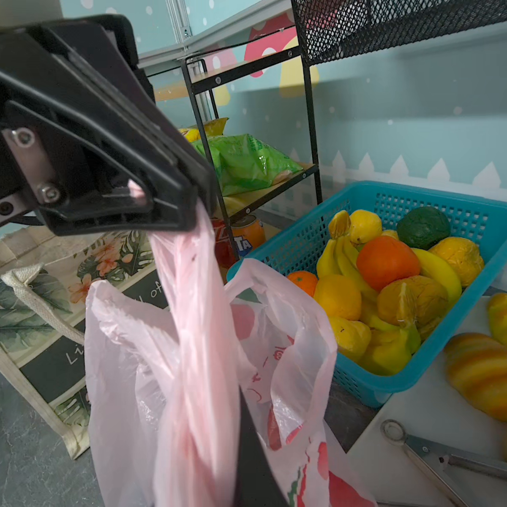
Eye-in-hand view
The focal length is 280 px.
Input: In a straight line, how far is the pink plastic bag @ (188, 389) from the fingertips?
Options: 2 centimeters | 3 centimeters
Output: 3 centimeters
